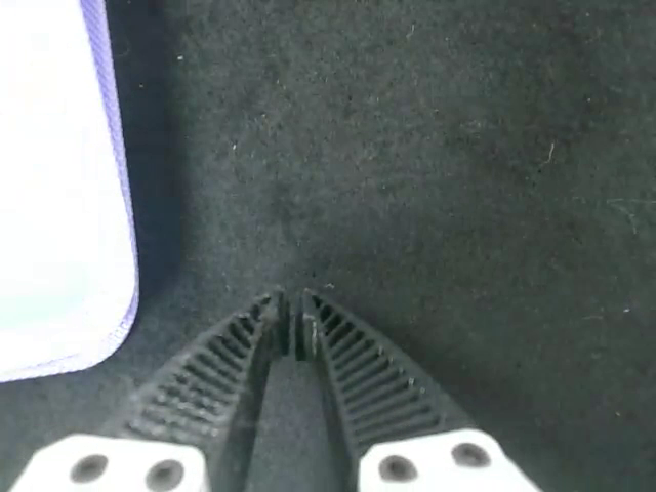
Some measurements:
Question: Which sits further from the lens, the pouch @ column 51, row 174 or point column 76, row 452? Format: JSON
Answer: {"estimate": "pouch @ column 51, row 174"}

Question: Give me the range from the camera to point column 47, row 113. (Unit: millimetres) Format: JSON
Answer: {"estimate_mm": 137}

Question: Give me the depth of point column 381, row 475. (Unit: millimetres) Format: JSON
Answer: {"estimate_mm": 76}

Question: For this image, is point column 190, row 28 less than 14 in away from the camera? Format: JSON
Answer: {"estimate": true}

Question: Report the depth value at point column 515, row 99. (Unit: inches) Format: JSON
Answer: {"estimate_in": 5.6}

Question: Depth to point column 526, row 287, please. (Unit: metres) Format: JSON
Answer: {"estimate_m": 0.138}

